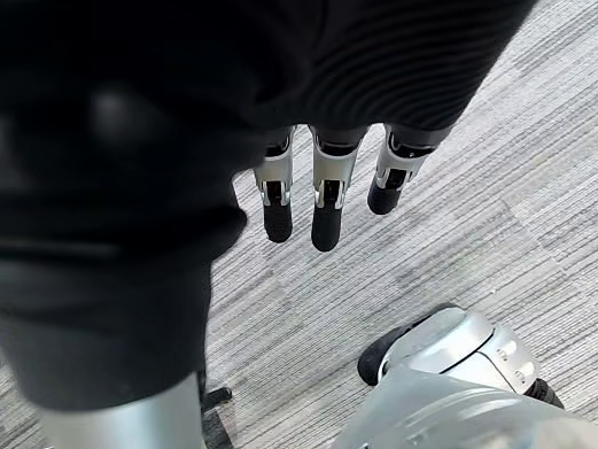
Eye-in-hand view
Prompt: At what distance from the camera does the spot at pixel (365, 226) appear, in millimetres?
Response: I'd estimate 547 millimetres.

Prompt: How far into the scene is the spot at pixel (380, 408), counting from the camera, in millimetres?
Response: That's 171 millimetres.

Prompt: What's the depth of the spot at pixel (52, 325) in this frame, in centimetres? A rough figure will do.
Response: Somewhere near 5 centimetres.

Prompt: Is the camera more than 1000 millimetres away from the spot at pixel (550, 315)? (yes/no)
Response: no

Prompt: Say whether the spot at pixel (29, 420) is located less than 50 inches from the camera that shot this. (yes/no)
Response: yes

